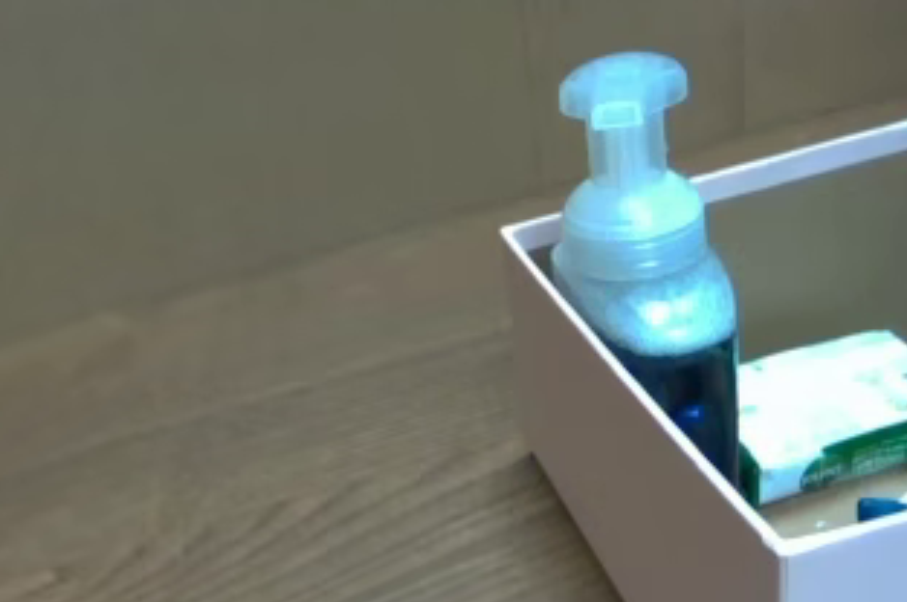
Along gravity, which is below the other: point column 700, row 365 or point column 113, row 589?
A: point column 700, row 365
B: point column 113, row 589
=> B
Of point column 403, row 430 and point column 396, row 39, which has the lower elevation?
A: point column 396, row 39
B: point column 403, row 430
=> B
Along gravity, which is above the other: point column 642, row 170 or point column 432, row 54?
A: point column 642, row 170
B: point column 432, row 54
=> A
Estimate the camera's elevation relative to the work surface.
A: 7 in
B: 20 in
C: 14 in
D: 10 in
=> D
